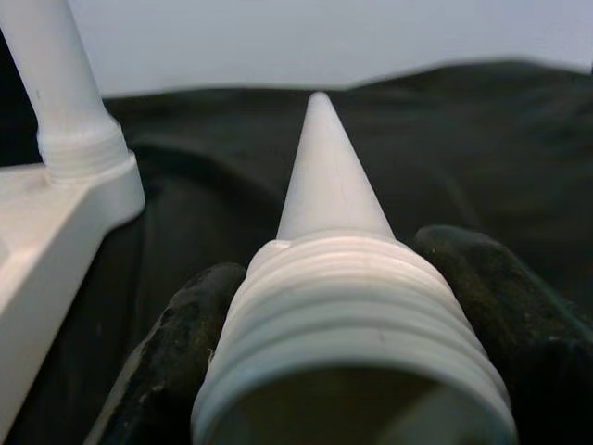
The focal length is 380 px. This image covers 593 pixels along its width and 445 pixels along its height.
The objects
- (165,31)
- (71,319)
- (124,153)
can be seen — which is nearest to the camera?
(71,319)

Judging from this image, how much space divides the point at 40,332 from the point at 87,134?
108 mm

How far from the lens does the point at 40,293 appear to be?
5.93 inches

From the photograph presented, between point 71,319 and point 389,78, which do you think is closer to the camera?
point 71,319

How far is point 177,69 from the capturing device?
1.390ft

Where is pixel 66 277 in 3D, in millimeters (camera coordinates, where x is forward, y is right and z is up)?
(168, -104, -27)

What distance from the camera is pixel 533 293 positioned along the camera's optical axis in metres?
0.061

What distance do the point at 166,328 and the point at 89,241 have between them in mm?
152

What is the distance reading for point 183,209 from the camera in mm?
223

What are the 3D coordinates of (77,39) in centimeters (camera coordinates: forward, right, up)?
(19.5, -11.4, 9.3)

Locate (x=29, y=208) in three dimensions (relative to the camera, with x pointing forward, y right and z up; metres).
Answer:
(0.188, -0.134, 0.005)

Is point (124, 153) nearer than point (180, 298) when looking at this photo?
No

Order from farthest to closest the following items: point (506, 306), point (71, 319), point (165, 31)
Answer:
point (165, 31) > point (71, 319) > point (506, 306)

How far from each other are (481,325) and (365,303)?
2.1 cm

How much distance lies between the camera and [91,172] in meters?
0.209

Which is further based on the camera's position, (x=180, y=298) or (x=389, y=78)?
(x=389, y=78)

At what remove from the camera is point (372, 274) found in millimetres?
61

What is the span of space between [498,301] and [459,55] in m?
0.441

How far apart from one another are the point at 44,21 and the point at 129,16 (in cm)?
26.0

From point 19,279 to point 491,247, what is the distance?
0.161m

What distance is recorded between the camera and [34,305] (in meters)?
0.147

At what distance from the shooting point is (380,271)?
0.204ft

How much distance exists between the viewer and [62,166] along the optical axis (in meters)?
0.205
